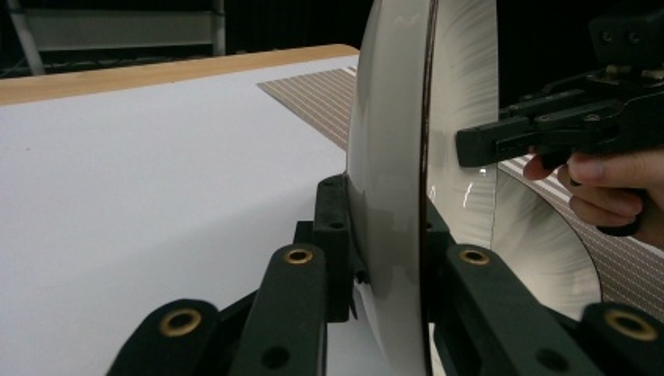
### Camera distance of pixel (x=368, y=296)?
0.084 metres, roughly.

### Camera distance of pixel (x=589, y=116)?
0.184 metres, roughly.

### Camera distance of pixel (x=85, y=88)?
0.360 metres, roughly.

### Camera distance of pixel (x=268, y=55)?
0.536 metres, roughly.

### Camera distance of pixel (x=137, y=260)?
0.206 metres, roughly.

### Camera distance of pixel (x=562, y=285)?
0.232 metres, roughly.

